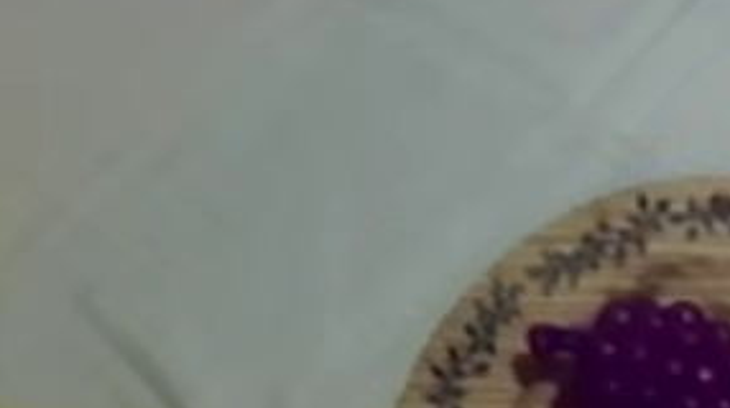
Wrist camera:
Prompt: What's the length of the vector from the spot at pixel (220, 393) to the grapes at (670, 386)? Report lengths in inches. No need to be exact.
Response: 9 in.

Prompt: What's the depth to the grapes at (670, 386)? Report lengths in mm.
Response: 397 mm.

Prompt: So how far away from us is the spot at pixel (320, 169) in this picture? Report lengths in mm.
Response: 552 mm.

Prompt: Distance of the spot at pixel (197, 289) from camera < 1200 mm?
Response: Yes.

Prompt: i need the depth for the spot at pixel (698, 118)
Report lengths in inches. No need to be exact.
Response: 20 in.

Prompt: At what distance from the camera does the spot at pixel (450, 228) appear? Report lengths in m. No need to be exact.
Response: 0.52 m.

